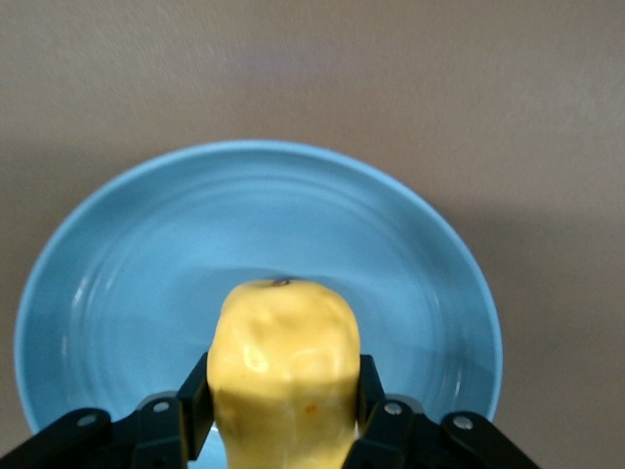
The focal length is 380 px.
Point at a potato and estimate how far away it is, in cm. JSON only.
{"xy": [283, 371], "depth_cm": 13.1}
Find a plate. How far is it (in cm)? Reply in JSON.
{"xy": [254, 215], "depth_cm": 16.0}
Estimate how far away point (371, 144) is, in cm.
15.7
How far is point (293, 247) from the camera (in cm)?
16.5
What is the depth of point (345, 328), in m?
0.143
